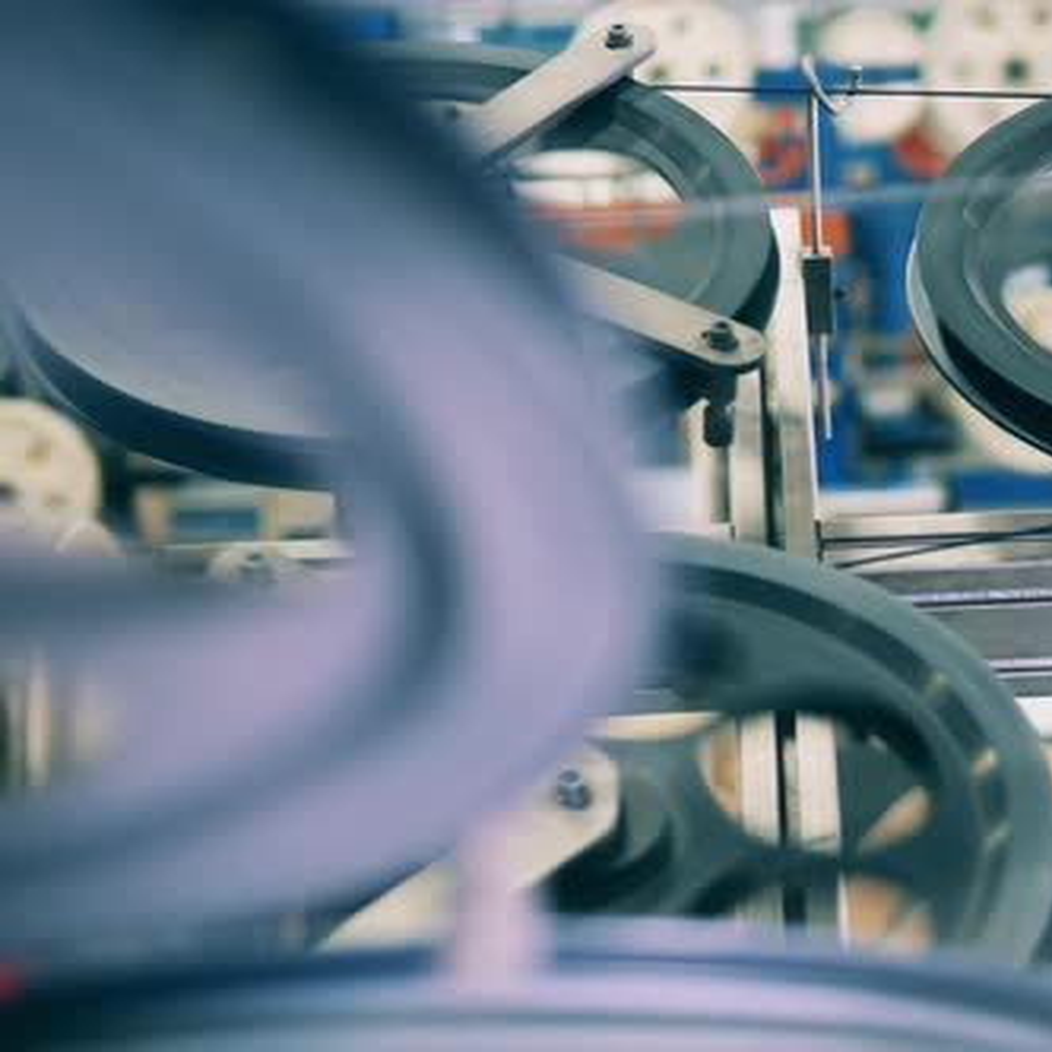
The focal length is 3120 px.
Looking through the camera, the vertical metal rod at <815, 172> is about 1.31 m away.
